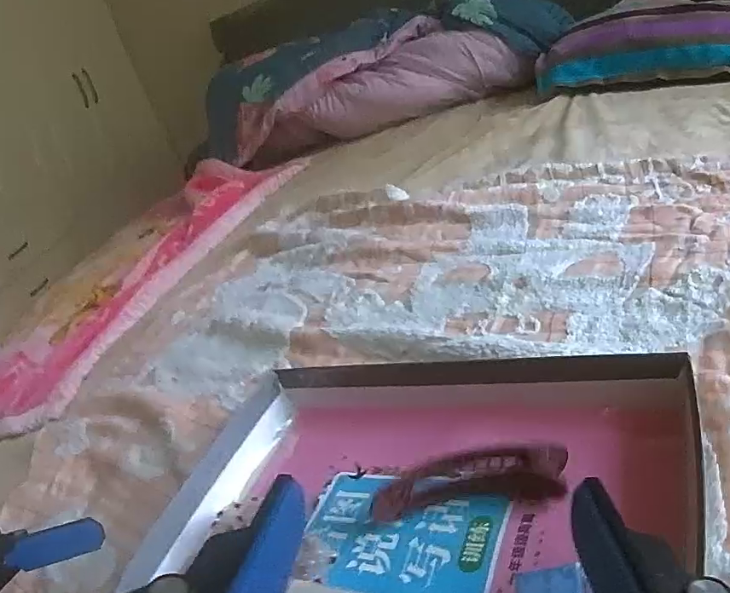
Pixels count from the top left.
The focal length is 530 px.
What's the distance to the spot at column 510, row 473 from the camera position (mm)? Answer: 274 mm
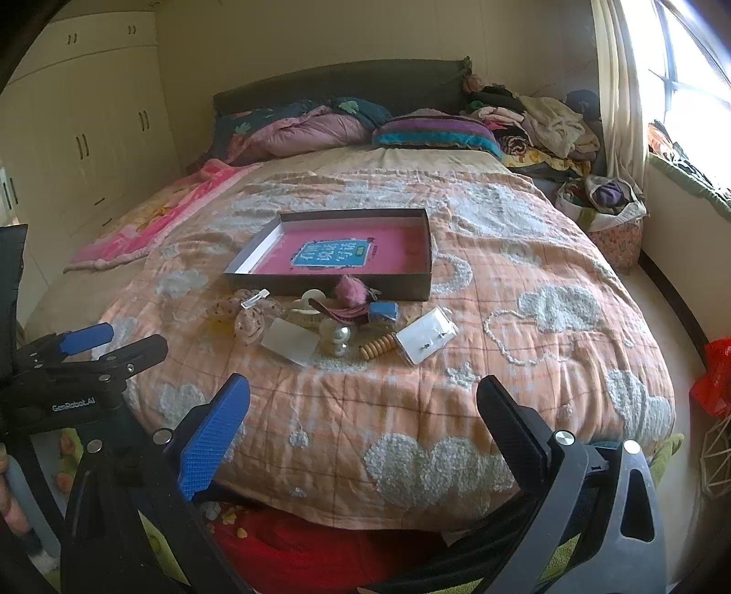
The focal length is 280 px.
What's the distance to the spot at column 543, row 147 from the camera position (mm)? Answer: 1297 mm
